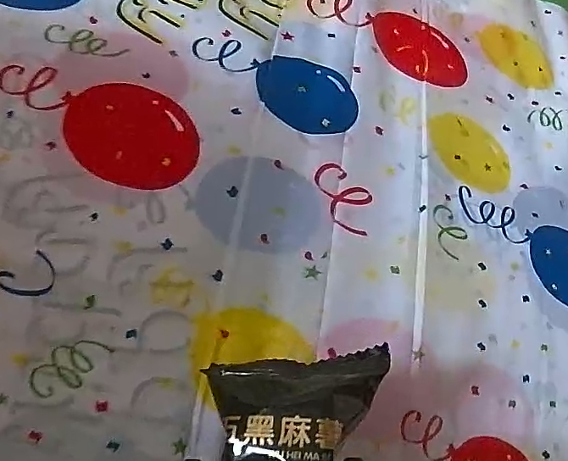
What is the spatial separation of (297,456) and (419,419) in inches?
3.07

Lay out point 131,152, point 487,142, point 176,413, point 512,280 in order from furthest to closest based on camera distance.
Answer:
point 487,142, point 512,280, point 131,152, point 176,413

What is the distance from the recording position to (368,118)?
247mm

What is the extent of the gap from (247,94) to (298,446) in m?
0.139

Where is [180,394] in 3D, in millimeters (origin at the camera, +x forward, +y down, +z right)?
(180, 48, -31)

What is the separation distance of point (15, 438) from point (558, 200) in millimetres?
236

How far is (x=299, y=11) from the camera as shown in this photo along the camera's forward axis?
0.860 feet

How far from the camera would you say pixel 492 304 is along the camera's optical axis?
0.757ft

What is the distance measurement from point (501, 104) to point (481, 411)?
0.145m

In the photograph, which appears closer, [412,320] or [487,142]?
[412,320]

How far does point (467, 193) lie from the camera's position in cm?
24.9

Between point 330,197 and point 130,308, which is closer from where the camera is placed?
point 130,308

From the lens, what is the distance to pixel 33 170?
7.71 inches

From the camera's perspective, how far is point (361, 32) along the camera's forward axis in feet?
0.873

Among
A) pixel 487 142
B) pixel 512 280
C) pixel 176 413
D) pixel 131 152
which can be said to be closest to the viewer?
pixel 176 413

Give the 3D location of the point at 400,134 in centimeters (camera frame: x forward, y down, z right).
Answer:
(24.9, -3.9, 4.6)

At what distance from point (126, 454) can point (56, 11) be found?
6.53 inches

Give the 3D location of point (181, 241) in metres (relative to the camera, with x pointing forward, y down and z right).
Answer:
(0.201, 0.003, -0.033)

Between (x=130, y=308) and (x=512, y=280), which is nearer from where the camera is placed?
(x=130, y=308)

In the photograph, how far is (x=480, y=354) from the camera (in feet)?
0.720

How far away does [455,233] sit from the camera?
9.38 inches

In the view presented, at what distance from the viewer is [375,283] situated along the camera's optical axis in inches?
8.52

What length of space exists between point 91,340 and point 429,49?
196mm
